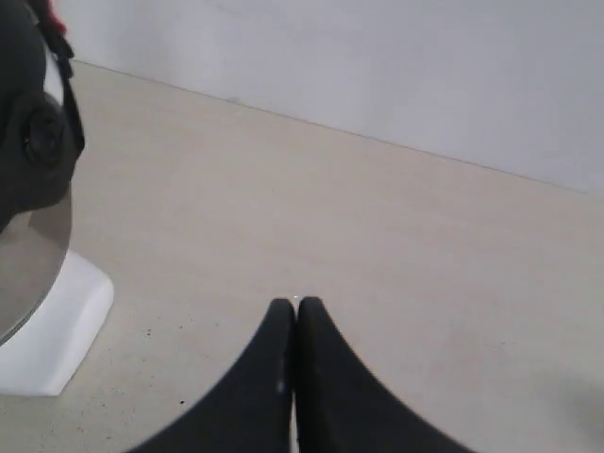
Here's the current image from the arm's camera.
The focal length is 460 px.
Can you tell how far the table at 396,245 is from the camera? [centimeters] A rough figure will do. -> 59 cm
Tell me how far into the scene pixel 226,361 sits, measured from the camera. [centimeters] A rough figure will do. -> 46 cm
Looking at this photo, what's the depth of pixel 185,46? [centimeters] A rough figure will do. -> 68 cm
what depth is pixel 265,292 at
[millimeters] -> 521 mm
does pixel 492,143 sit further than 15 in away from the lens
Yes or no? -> yes
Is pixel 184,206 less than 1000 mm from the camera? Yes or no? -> yes
